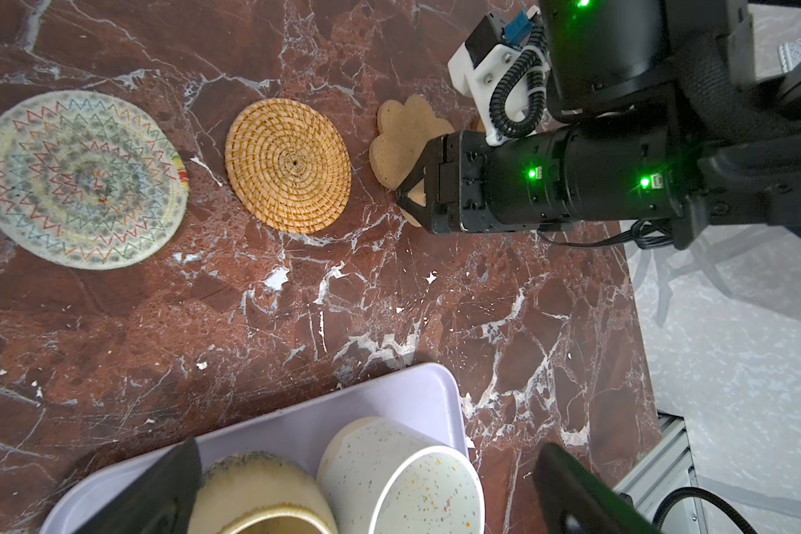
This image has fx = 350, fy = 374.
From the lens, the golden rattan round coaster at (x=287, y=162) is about 28.6cm away.
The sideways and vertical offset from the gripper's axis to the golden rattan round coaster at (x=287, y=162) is 6.2cm to the left and 3.0cm up.
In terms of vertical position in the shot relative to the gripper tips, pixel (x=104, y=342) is further up.
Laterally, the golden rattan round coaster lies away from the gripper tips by 6.2cm to the left.
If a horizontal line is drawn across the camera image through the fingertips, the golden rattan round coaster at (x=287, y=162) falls above it.
